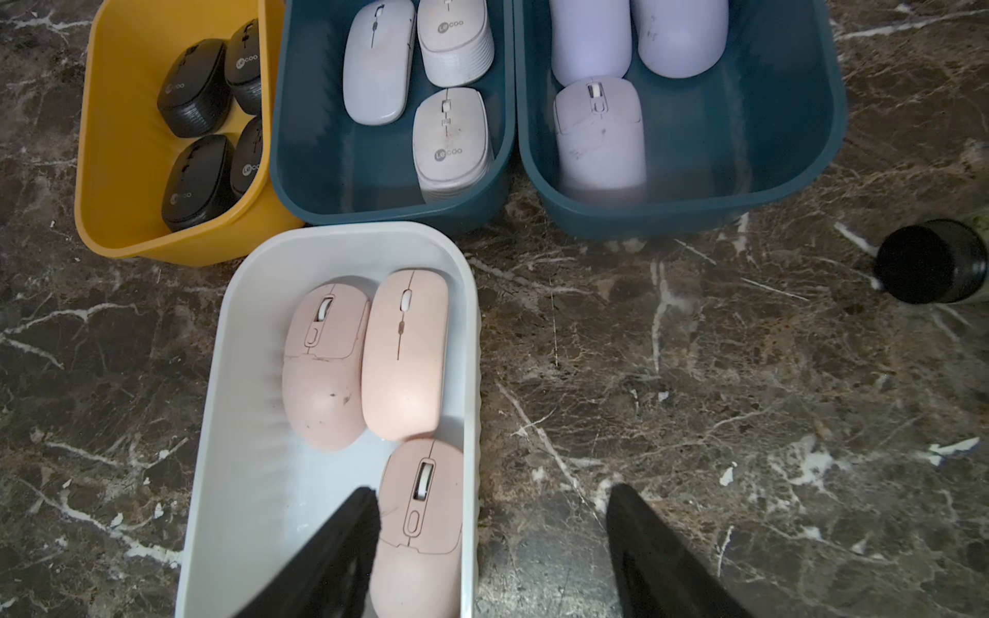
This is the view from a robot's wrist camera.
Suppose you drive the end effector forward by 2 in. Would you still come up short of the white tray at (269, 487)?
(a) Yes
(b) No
(a) Yes
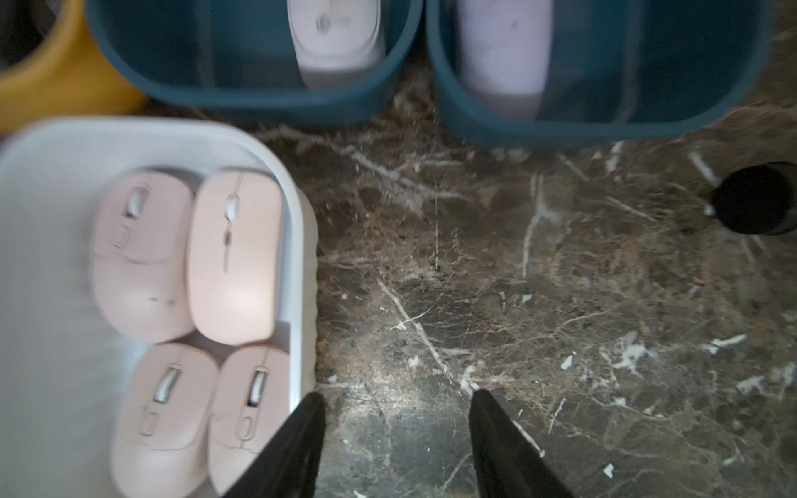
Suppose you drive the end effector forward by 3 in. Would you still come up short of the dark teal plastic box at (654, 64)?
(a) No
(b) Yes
(b) Yes
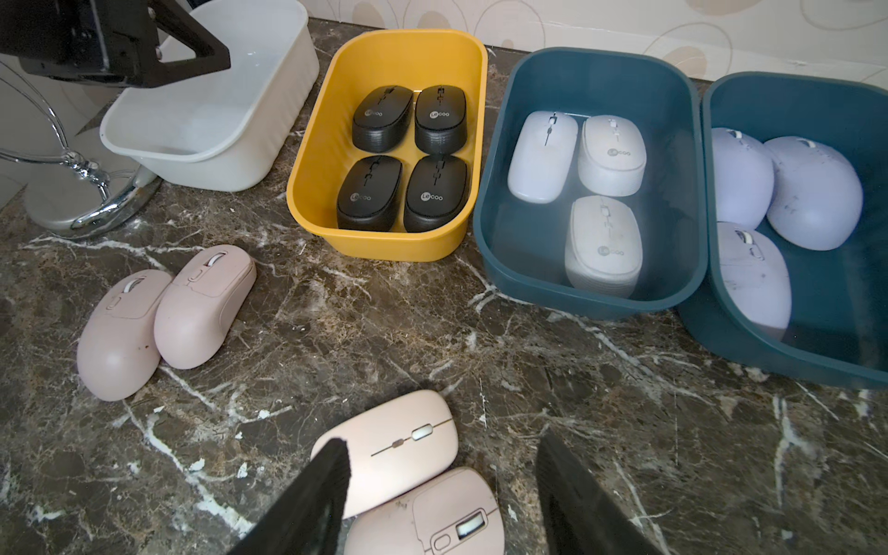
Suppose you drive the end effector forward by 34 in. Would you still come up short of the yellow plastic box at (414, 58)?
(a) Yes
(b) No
(b) No
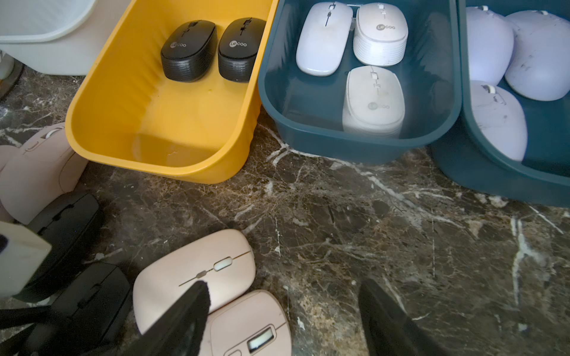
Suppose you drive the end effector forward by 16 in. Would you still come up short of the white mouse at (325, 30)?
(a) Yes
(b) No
(b) No
